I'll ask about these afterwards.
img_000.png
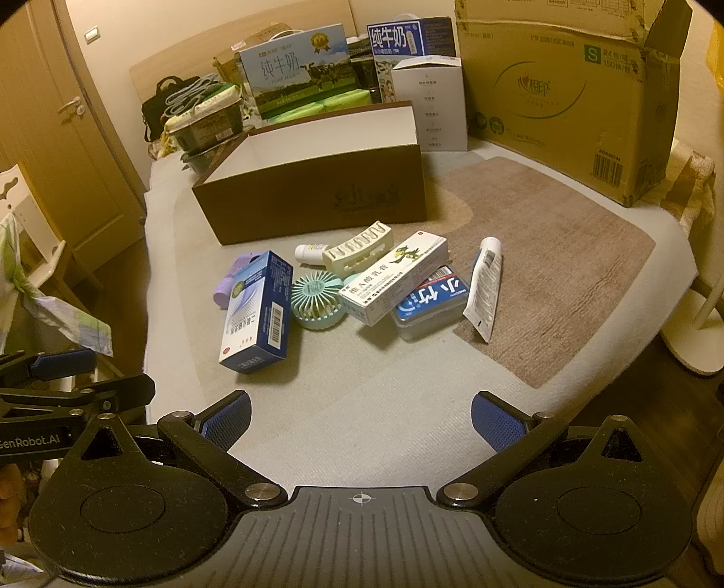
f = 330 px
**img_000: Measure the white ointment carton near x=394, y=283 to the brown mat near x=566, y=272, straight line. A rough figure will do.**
about 9 inches

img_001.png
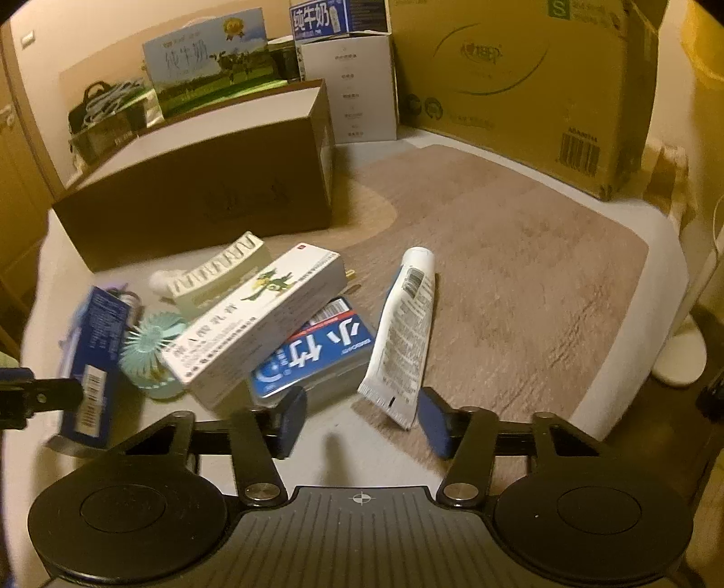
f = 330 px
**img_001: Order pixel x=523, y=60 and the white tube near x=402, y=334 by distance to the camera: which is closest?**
the white tube near x=402, y=334

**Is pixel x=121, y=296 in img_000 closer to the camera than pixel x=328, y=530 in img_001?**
nope

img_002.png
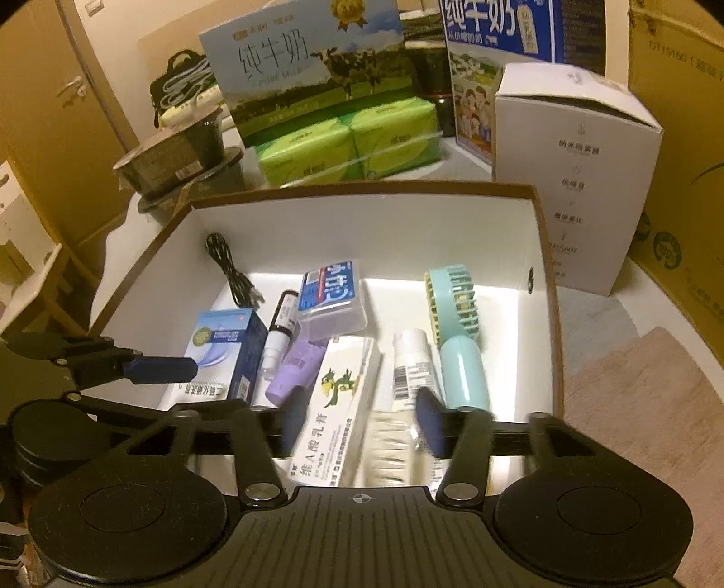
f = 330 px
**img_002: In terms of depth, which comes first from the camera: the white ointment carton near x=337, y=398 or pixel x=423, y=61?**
the white ointment carton near x=337, y=398

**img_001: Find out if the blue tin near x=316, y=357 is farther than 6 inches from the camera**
yep

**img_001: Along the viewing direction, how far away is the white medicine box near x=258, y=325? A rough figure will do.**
about 7 inches

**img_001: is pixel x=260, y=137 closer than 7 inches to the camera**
nope

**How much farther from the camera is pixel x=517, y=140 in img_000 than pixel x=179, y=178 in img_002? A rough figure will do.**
4 inches

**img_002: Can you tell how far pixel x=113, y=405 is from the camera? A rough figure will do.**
about 5 inches

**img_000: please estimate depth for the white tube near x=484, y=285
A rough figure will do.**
about 13 inches

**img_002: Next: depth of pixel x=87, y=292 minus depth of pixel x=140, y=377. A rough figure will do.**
about 45 inches

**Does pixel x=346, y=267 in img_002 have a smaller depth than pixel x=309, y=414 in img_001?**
nope

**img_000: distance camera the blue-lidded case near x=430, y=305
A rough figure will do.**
about 13 inches

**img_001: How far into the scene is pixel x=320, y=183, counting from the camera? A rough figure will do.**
about 12 inches

